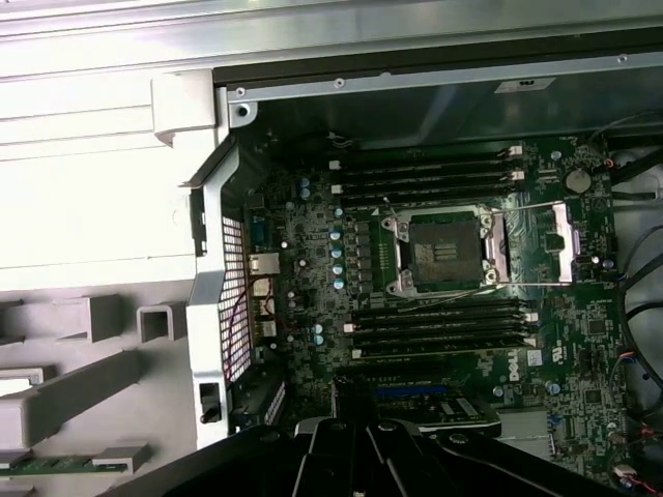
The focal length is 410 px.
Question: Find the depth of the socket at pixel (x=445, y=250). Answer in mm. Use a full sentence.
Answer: In this image, the depth of the socket at pixel (x=445, y=250) is roughly 346 millimeters.

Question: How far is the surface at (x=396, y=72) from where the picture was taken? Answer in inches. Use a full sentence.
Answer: From the lens, the surface at (x=396, y=72) is about 8.0 inches away.

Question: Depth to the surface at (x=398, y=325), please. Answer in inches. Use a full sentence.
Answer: The depth of the surface at (x=398, y=325) is 13.6 inches.

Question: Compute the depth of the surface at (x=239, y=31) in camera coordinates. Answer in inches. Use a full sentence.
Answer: The depth of the surface at (x=239, y=31) is 14.8 inches.

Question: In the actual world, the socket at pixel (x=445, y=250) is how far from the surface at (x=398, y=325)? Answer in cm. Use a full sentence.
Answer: From the socket at pixel (x=445, y=250) to the surface at (x=398, y=325) it is 7.5 centimeters.

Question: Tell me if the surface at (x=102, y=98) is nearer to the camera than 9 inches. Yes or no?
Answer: no

